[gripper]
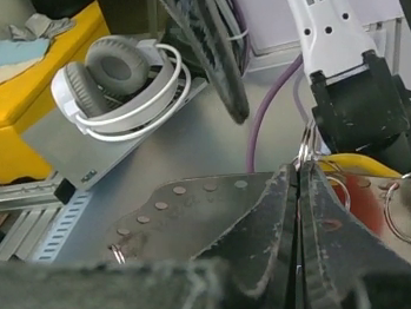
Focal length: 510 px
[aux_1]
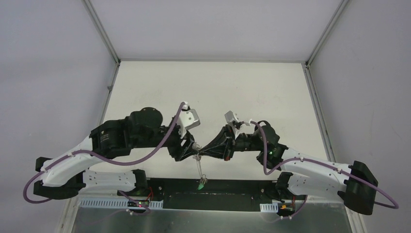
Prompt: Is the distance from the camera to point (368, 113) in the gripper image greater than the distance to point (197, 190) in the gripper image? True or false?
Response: True.

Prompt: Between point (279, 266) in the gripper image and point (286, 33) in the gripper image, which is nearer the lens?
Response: Point (279, 266) in the gripper image.

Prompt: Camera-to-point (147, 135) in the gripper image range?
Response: 76.4 centimetres.

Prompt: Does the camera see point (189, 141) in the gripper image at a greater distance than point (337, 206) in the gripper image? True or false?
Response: True.

